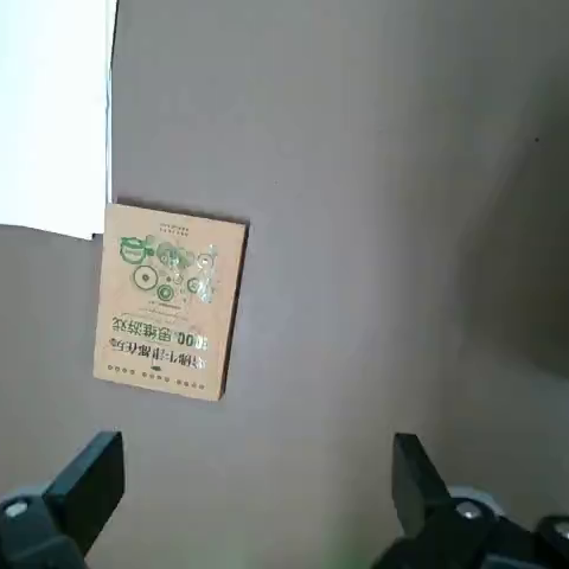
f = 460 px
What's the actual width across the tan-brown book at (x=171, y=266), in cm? 17.3 centimeters, roughly.
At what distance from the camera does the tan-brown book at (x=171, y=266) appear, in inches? Looks like 22.3 inches.
